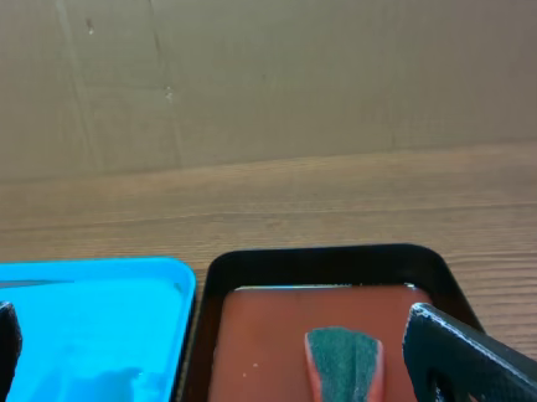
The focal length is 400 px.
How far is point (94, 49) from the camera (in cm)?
60.8
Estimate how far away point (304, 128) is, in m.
0.611
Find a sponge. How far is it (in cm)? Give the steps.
Position in the image: (344, 351)
Endpoints: (308, 364), (382, 364)
Size in pixels = 382 − 308 = 74 px
Real size ≈ 4.7 cm
Depth = focal length × real size ÷ size in pixels = 400 × 4.7 ÷ 74 = 25.4 cm
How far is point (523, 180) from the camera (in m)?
0.472
